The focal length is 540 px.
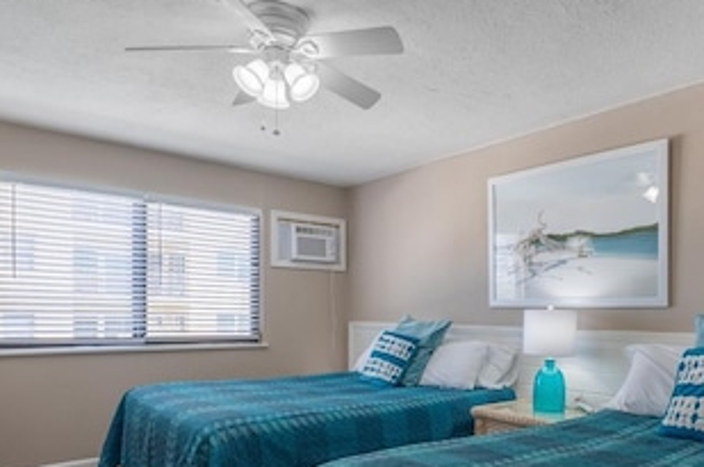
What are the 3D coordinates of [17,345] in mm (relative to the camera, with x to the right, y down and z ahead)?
(-2102, 782, 3926)

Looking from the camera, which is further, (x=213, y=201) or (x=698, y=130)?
(x=213, y=201)

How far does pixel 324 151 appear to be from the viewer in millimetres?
4251

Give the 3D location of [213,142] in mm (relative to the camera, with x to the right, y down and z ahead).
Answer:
(-896, -578, 4205)

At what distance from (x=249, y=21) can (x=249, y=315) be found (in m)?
2.95

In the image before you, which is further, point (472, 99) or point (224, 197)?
point (224, 197)

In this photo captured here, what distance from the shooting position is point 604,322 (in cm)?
293

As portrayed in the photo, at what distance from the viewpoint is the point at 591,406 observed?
2.78m

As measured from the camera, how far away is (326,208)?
5257 mm

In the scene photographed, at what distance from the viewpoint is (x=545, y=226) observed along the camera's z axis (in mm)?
3328

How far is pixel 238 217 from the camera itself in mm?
4872

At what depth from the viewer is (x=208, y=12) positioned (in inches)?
96.8

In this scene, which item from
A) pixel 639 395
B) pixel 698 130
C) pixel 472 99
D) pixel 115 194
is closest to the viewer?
pixel 639 395

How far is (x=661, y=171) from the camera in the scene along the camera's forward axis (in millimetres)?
2725

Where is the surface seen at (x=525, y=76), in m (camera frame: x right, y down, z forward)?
(0.90, -0.77, 2.78)

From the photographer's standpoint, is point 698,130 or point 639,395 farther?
point 698,130

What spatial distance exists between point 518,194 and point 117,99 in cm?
241

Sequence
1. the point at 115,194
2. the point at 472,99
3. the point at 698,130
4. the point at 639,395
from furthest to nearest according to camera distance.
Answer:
1. the point at 115,194
2. the point at 472,99
3. the point at 698,130
4. the point at 639,395

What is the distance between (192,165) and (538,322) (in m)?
3.00

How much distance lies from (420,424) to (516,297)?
1.20 meters

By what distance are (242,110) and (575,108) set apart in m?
1.96

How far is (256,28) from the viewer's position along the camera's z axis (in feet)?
7.77

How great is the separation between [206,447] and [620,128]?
272 cm
